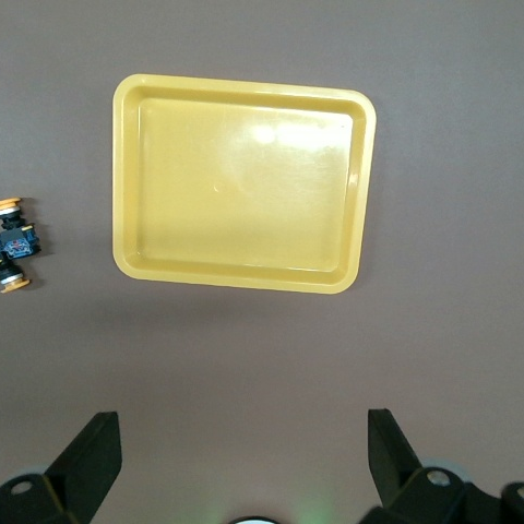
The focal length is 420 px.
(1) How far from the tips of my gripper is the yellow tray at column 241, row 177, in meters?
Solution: 0.445 m
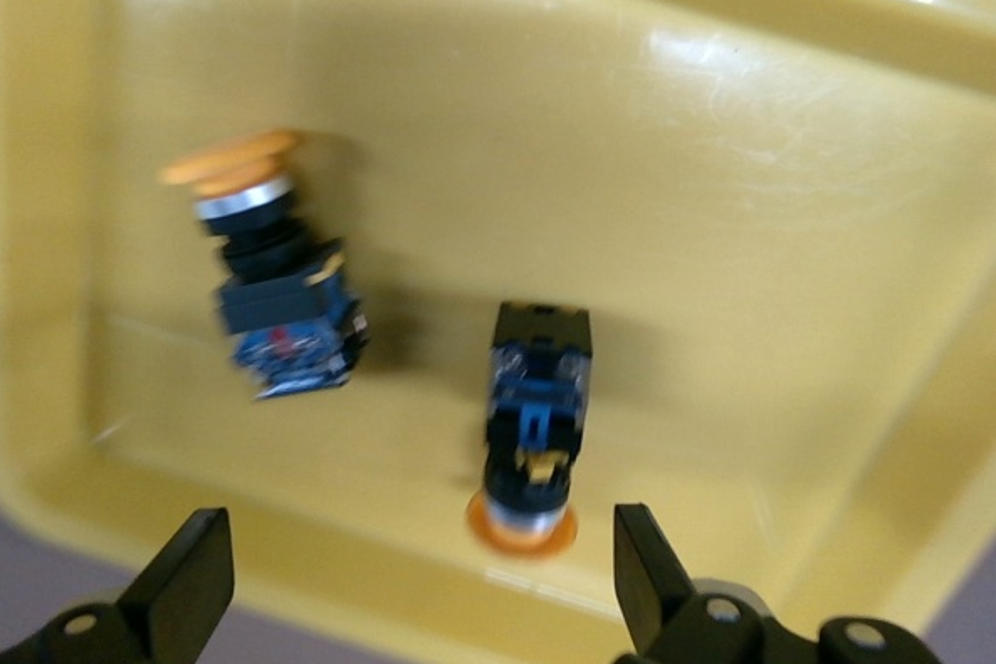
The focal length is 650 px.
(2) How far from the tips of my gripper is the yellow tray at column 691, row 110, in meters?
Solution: 0.135 m
